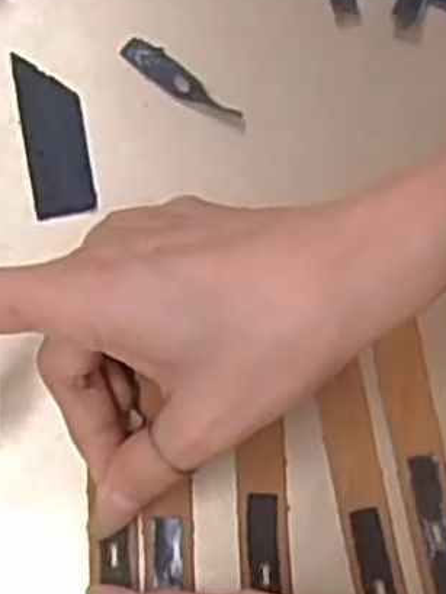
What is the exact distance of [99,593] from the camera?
0.973 ft

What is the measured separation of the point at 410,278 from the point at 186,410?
7.2 cm

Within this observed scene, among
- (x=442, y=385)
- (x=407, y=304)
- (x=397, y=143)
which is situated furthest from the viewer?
(x=397, y=143)

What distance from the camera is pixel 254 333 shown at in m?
0.258

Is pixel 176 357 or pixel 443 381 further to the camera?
pixel 443 381

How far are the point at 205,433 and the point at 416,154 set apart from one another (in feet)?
0.488

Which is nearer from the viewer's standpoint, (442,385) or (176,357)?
(176,357)

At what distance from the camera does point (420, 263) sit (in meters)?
0.259

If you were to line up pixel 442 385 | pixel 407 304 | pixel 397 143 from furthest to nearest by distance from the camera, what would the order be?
pixel 397 143
pixel 442 385
pixel 407 304

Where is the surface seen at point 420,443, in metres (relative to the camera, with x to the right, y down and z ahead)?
(0.066, 0.049, 0.323)

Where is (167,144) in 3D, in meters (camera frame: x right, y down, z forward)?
(-0.021, -0.055, 0.366)

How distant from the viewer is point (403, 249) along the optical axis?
10.19 inches

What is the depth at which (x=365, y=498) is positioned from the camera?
0.317 meters

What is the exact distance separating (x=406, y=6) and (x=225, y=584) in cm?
22.2

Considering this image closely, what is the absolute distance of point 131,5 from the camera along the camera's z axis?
383 millimetres

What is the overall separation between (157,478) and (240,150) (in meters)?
0.133

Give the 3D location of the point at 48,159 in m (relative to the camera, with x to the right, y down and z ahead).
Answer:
(-0.064, -0.050, 0.361)

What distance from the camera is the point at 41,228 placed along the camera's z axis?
0.352 meters

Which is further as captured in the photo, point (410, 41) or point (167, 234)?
point (410, 41)

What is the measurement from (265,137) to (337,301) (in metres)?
0.122

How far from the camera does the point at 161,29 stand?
0.376 m

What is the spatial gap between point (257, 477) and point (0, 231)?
12.9 centimetres

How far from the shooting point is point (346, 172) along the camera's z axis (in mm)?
360
